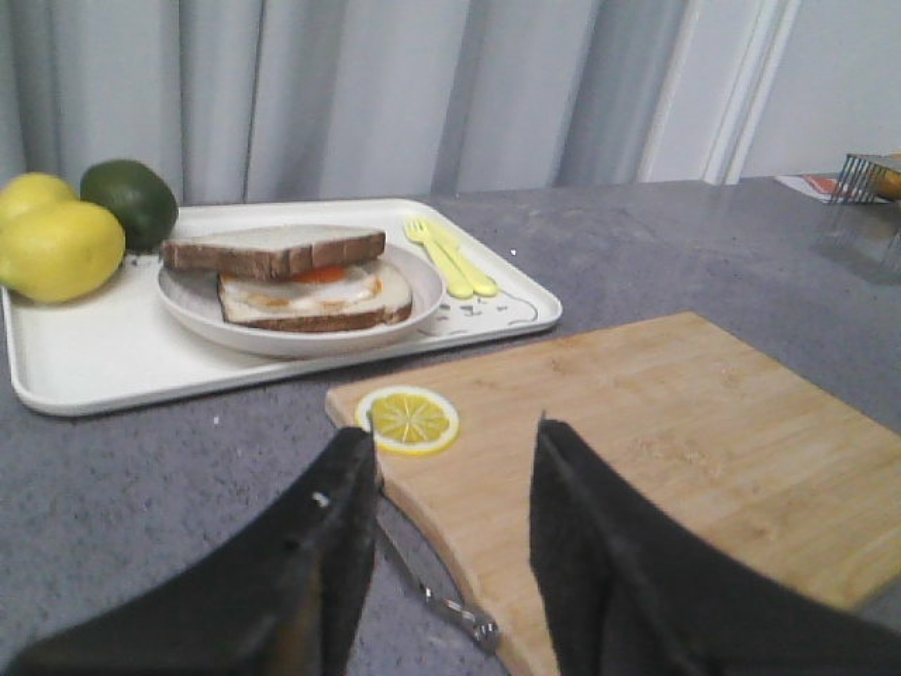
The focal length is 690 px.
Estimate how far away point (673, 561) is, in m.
0.074
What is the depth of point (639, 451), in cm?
39.3
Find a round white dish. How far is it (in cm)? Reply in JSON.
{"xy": [189, 296], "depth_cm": 46.4}
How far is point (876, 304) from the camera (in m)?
0.689
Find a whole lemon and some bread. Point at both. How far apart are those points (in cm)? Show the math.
Whole lemon: at (64, 247), depth ≈ 43.5 cm
Bread: at (279, 252), depth ≈ 42.8 cm
Gap in the image plane ≈ 13.6 cm
Depth gap = 43.5 - 42.8 = 0.7 cm
Straight-line distance = √(gap in the image plane² + depth gap²) = √(13.6² + 0.7²) = 13.6 cm
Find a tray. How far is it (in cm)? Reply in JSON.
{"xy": [76, 365], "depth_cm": 40.4}
